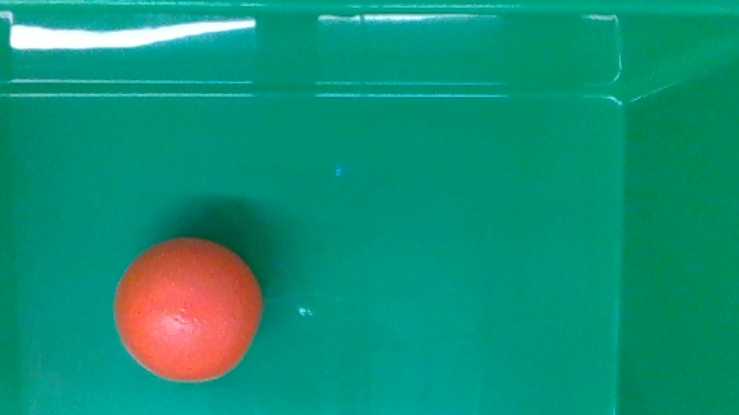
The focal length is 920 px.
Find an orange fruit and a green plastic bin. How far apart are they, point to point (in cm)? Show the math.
Orange fruit: at (188, 309), depth ≈ 43.8 cm
Green plastic bin: at (691, 261), depth ≈ 44.4 cm
Difference across the image ≈ 24.0 cm
Depth difference = 44.4 - 43.8 = 0.6 cm
Total distance = √(difference across the image² + depth difference²) = √(24.0² + 0.6²) = 24.0 cm
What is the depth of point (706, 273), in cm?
43.1
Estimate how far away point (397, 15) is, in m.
0.371
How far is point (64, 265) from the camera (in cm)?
49.8
